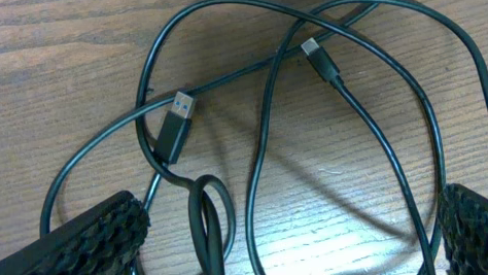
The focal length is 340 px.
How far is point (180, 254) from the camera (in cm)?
18.6
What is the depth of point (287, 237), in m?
0.188
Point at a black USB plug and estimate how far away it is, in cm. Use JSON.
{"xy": [175, 130], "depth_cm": 18.2}
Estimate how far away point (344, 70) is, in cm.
20.0
